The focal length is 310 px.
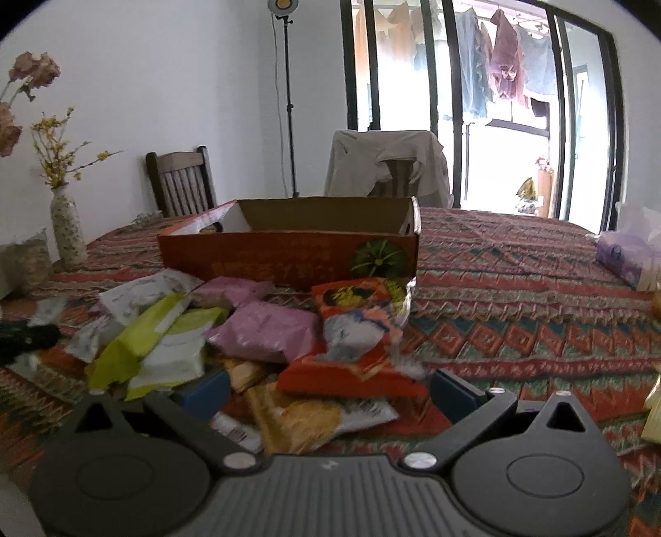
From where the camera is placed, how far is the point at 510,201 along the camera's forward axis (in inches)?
128.03

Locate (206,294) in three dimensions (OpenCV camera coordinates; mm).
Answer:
(-128, -4, 297)

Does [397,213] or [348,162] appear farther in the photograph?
[348,162]

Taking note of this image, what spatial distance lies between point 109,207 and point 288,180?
4.363 ft

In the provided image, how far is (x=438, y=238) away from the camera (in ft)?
1.662

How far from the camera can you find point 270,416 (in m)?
0.166

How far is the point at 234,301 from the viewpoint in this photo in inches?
11.35

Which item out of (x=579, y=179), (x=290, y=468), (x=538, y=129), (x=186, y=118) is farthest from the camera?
(x=538, y=129)

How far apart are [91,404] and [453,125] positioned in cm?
228.1

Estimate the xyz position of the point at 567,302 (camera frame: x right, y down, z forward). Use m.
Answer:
(0.286, 0.004, 0.292)

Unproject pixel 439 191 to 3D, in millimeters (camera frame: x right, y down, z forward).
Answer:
(441, -439, 1149)

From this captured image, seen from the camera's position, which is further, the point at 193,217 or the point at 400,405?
the point at 193,217

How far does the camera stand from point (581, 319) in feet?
0.849

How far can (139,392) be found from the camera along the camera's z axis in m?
0.159

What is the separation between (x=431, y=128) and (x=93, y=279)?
2118 mm

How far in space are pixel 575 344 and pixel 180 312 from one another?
1.237ft

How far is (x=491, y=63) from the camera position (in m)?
1.856

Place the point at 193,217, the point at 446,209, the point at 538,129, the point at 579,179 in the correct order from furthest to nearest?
the point at 538,129, the point at 579,179, the point at 446,209, the point at 193,217

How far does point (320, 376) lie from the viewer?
186mm

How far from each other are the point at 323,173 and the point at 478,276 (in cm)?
177.8

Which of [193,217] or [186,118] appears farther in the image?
[186,118]

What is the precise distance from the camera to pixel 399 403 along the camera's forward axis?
0.635 ft

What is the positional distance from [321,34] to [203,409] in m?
2.305
